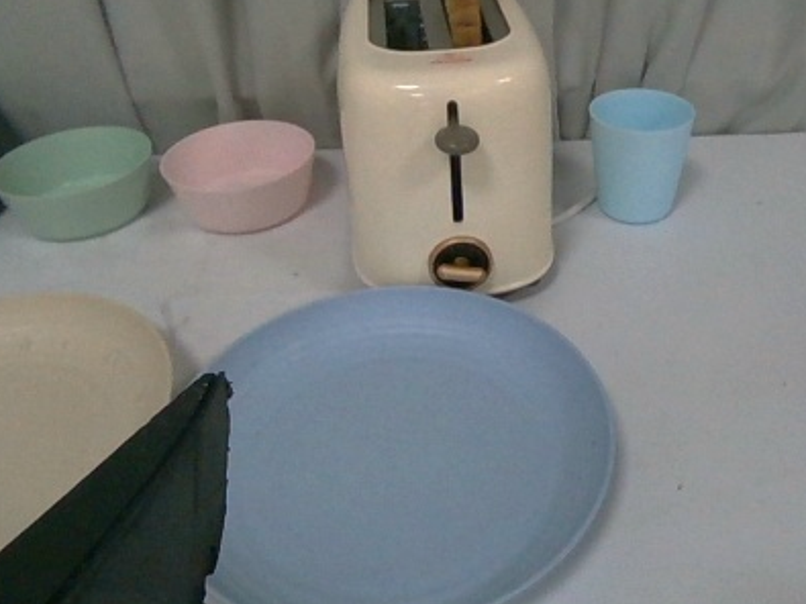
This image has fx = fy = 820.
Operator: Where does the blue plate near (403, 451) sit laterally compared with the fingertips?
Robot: left: 40 mm
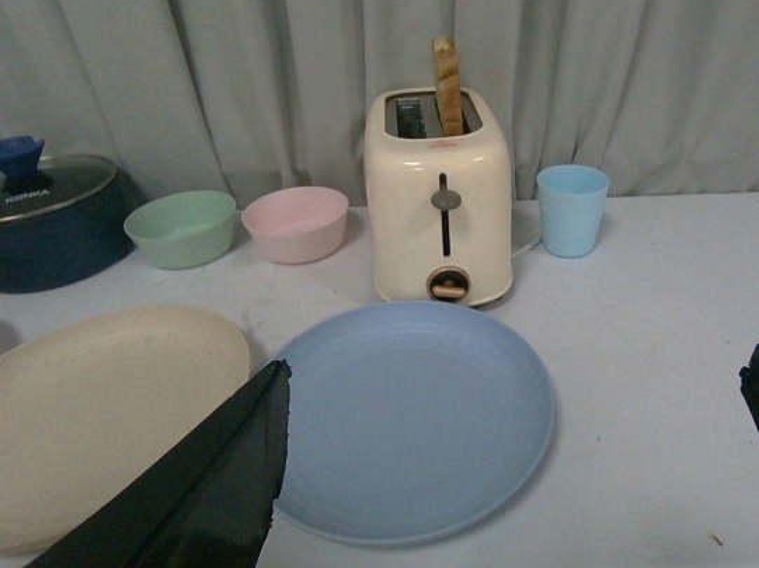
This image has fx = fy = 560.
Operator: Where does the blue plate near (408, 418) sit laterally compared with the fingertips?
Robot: left: 39 mm
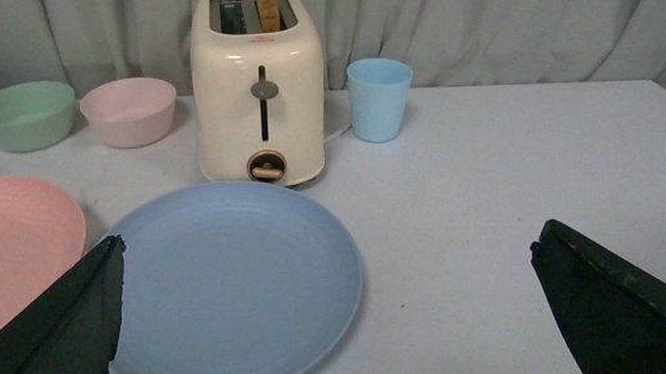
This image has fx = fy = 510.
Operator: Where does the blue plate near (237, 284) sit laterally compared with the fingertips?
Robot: left: 34 mm
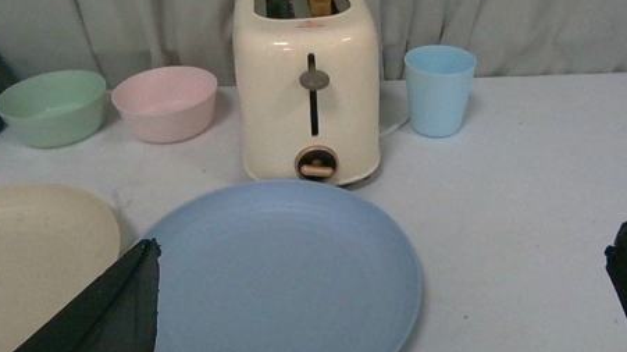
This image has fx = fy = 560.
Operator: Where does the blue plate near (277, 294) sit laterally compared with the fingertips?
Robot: left: 40 mm
